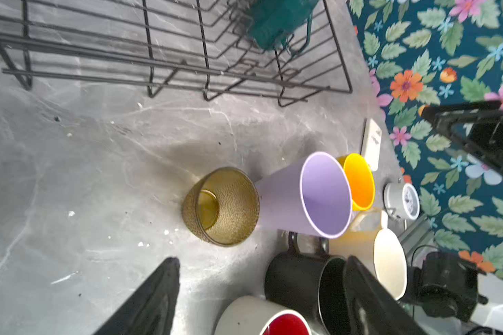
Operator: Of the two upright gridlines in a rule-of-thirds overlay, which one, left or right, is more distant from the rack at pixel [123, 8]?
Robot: right
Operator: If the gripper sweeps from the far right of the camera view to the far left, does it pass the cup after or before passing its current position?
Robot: before
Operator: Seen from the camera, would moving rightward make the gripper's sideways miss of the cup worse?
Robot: no
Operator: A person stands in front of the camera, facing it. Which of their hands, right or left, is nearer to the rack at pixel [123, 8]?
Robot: right
